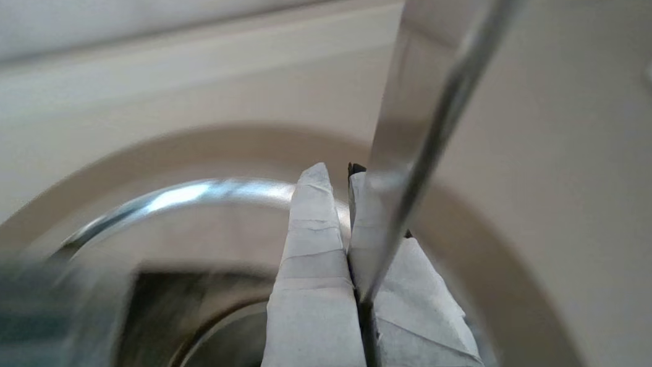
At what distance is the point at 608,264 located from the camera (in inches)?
7.95

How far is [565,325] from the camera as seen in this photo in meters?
0.19

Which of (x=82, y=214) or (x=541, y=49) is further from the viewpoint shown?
(x=541, y=49)

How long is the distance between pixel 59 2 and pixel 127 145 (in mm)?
86

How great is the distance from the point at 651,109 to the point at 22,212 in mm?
367

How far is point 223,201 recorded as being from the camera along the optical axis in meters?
0.20

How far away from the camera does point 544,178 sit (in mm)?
226

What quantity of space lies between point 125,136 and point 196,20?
84 millimetres

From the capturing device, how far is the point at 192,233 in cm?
19.8

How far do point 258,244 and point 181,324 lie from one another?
0.05 meters

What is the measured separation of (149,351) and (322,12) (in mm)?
204

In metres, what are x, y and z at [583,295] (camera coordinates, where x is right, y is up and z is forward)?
(0.124, -0.054, 0.193)

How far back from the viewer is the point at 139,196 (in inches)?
7.97

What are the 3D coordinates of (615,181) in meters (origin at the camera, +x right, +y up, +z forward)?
(0.162, 0.001, 0.227)

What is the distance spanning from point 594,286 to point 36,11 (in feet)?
1.06

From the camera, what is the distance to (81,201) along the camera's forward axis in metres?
0.20

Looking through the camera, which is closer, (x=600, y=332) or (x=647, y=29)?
(x=600, y=332)

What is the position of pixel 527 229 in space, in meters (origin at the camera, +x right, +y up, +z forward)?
(0.105, -0.024, 0.210)

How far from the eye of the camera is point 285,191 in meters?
0.21

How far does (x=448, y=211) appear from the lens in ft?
0.70
